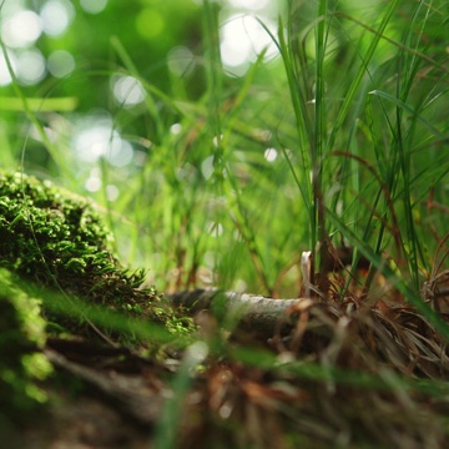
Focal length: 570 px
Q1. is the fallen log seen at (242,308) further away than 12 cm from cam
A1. yes

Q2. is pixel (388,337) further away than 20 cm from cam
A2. yes

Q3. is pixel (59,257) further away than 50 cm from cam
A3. no

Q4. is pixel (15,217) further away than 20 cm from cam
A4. yes

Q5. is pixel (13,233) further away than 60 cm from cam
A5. no

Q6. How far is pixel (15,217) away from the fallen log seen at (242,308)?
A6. About 13.5 cm apart.

